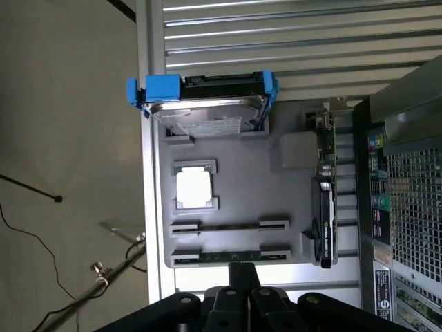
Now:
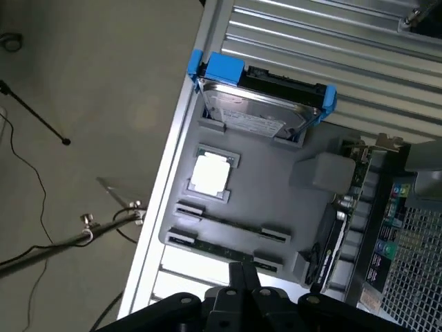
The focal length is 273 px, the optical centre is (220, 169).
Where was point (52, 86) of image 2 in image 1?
[26, 151]
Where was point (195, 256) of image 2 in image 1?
[205, 270]
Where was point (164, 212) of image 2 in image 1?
[163, 238]
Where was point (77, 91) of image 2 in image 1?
[52, 147]
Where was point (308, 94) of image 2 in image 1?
[249, 85]
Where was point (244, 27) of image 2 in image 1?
[180, 38]
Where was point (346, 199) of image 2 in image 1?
[325, 169]
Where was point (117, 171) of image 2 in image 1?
[115, 211]
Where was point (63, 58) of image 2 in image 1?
[28, 120]
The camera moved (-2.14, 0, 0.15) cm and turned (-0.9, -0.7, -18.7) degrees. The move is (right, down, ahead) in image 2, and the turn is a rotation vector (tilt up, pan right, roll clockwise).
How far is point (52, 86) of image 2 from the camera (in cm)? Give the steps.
In image 1: (26, 151)
Lens distortion: small
With the camera's turn undone = (26, 151) rotated by (0.9, 0.7, 18.7) degrees = (47, 87)
Shift in x = 47 − 52 = -5 px, too small to triangulate
Depth ≈ 129.6 cm
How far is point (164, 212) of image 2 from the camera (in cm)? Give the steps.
In image 1: (163, 238)
Lens distortion: small
With the camera's turn undone = (163, 238) rotated by (0.9, 0.7, 18.7) degrees = (148, 212)
Shift in x = 148 − 164 = -16 px
Pixels from centre = 148 − 220 = -72 px
Depth = (focal length × move right − pixels from centre × move ahead) / shift = (273 × (-2.14) − (-72) × 0.15) / (-16) = (-584.22 − (-10.8)) / (-16) = -573.42 / (-16) = 35.8 cm
